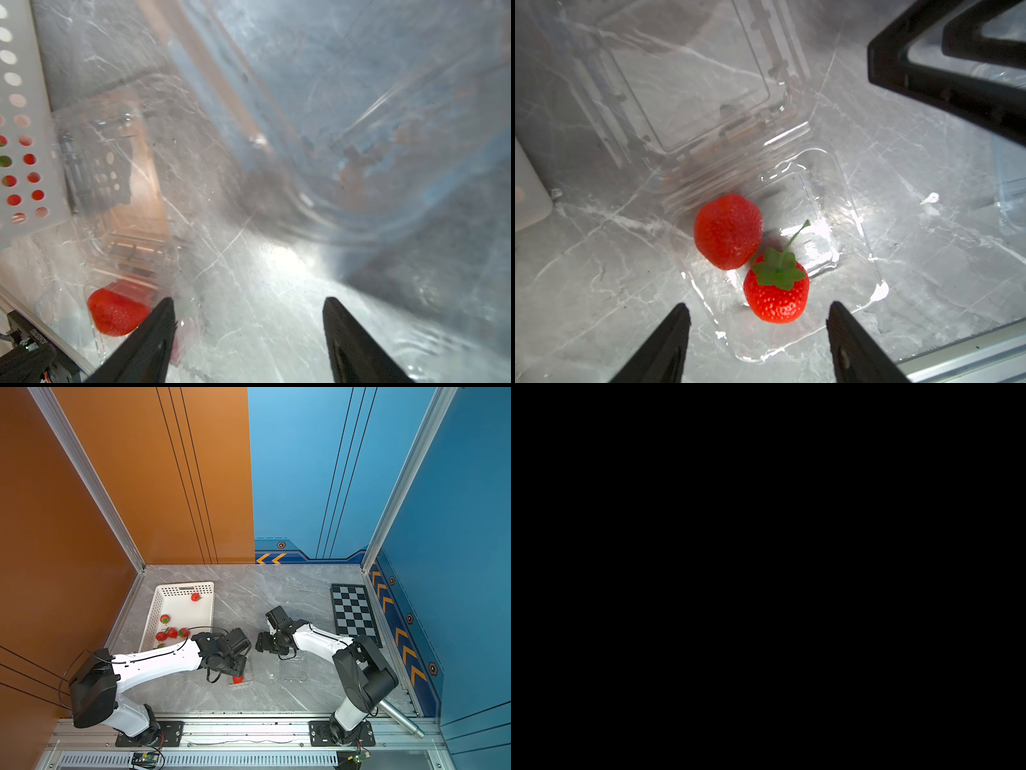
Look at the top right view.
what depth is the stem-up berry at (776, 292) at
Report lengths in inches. 5 inches
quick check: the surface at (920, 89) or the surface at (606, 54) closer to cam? The surface at (920, 89)
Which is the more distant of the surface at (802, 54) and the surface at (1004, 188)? The surface at (1004, 188)
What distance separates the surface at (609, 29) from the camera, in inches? 5 inches
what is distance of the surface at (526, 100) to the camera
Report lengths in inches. 5 inches
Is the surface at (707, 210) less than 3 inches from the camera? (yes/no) No
